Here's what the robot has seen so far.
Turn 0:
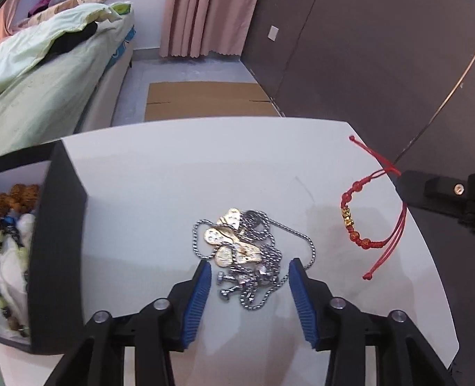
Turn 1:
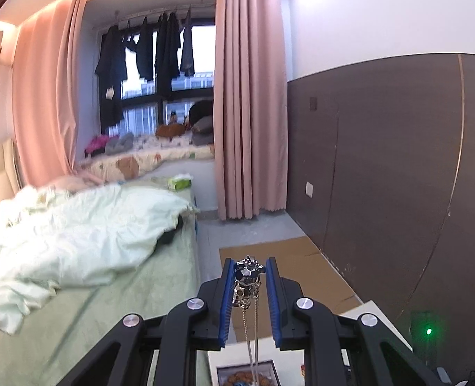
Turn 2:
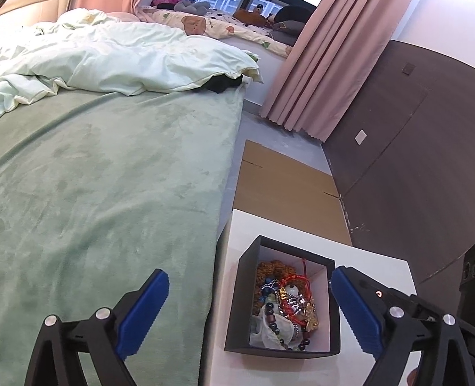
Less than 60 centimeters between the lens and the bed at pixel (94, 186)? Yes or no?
yes

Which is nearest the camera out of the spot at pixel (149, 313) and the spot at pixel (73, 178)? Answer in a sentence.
Of the spot at pixel (73, 178) and the spot at pixel (149, 313), the one nearer the lens is the spot at pixel (149, 313).

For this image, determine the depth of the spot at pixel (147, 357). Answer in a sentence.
Seen from the camera, the spot at pixel (147, 357) lies at a depth of 14.5 centimeters.

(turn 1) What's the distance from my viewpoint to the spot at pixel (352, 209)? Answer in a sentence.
Looking through the camera, the spot at pixel (352, 209) is about 102.2 centimeters away.

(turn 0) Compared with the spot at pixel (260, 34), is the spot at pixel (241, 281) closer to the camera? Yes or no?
yes

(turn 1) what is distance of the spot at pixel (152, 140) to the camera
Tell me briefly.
The spot at pixel (152, 140) sits 211.8 centimeters from the camera.

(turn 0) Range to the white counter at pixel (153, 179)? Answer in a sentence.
The white counter at pixel (153, 179) sits 16.2 centimeters from the camera.

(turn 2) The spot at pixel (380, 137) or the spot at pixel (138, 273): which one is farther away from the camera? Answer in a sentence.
Comparing the spot at pixel (380, 137) with the spot at pixel (138, 273), the object at greater depth is the spot at pixel (380, 137).

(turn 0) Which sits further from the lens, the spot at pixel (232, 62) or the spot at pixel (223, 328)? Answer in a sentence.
Of the spot at pixel (223, 328) and the spot at pixel (232, 62), the one farther from the camera is the spot at pixel (232, 62).

